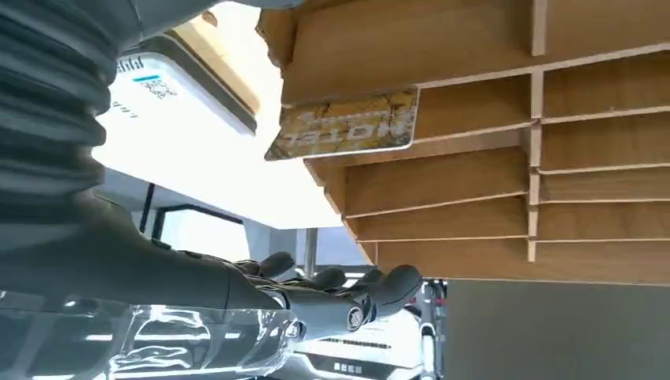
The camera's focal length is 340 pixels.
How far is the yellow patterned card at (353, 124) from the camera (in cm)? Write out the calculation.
Real size ≈ 5.3 cm
Edges: (279, 133), (416, 117)
Size in pixels = √((416 − 279)² + (133 − 117)²) = 138 px
Distance from the camera = focal length × real size / size in pixels = 340 × 5.3 / 138 = 13.1 cm
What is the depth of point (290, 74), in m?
0.155
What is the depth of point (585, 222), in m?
0.175
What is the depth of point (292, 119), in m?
0.143
